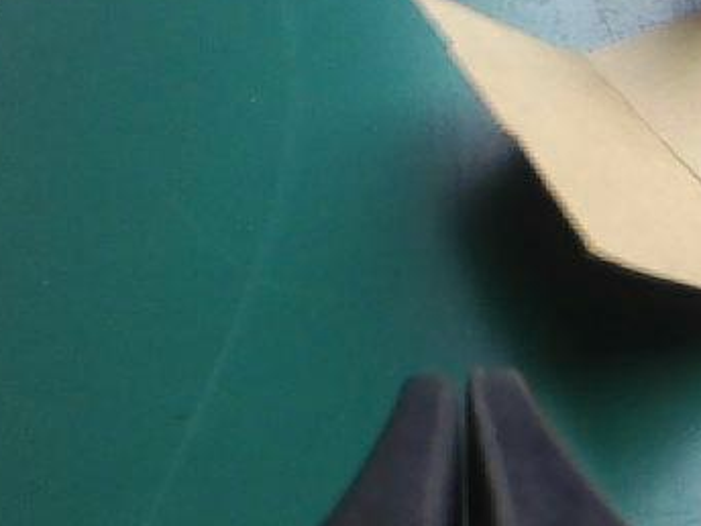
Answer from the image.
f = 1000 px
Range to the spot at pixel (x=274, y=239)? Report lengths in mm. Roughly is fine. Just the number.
409

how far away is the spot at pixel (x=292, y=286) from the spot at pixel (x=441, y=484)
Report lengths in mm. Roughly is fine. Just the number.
298

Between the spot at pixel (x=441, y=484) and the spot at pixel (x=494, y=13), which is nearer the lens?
spot at pixel (x=441, y=484)

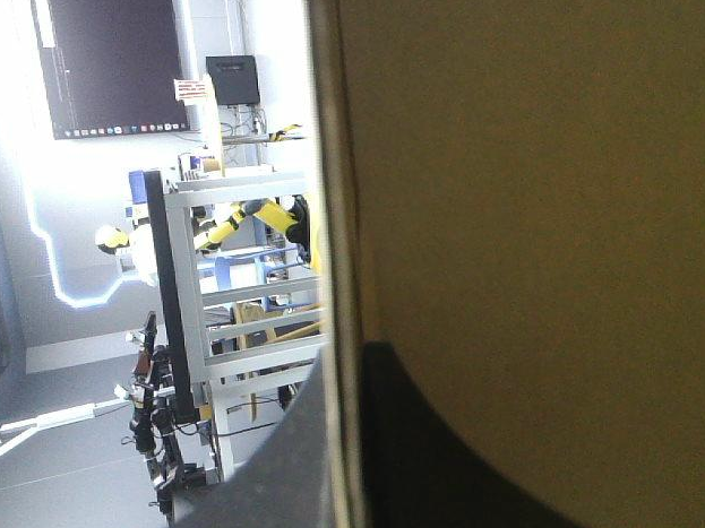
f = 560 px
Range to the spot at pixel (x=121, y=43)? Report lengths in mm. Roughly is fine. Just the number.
4730

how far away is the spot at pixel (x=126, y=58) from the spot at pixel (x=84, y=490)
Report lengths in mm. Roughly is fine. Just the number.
3413

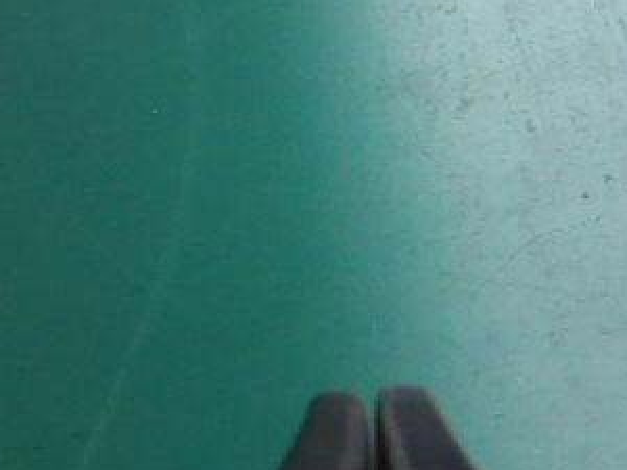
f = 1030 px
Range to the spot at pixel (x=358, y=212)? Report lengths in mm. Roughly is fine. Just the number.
403

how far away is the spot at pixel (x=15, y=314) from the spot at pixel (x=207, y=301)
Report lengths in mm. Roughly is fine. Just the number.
76

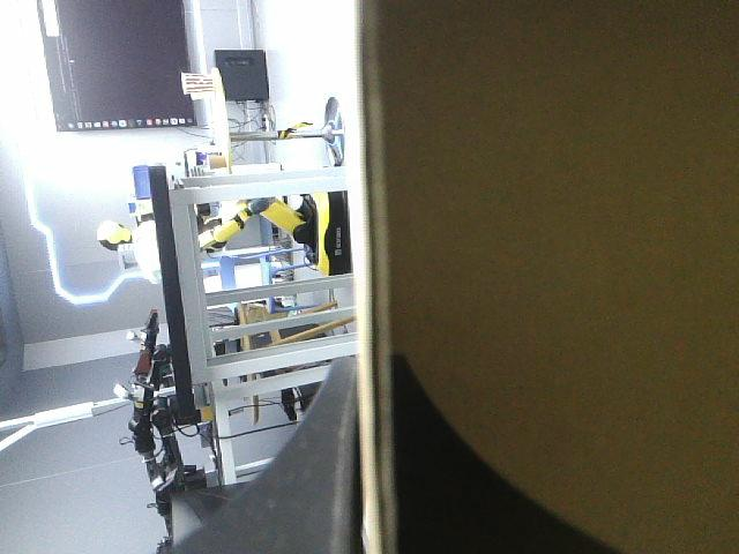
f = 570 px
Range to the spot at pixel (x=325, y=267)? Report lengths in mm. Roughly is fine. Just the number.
3549

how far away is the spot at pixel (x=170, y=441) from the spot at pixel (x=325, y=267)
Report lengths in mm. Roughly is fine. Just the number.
1855

